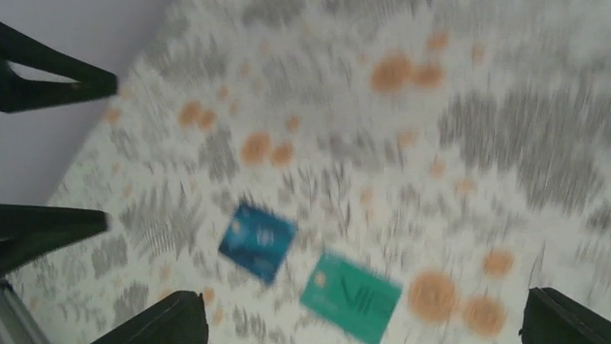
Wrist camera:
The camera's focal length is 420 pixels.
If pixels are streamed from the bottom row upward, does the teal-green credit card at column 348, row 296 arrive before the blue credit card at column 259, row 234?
yes
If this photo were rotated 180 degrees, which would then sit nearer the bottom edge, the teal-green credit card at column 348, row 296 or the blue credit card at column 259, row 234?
the blue credit card
